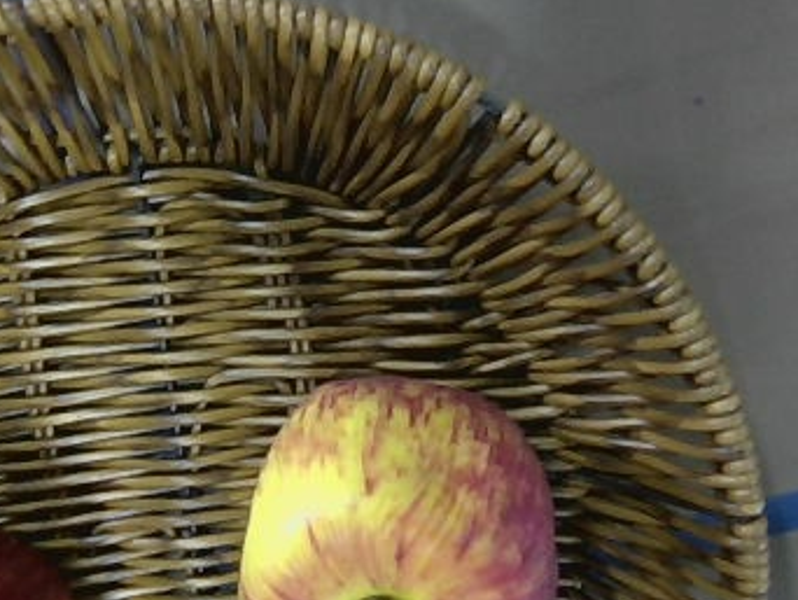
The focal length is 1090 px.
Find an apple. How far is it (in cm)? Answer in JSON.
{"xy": [395, 573], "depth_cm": 21.0}
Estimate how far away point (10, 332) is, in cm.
26.1
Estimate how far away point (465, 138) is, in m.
0.224
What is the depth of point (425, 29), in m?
0.249
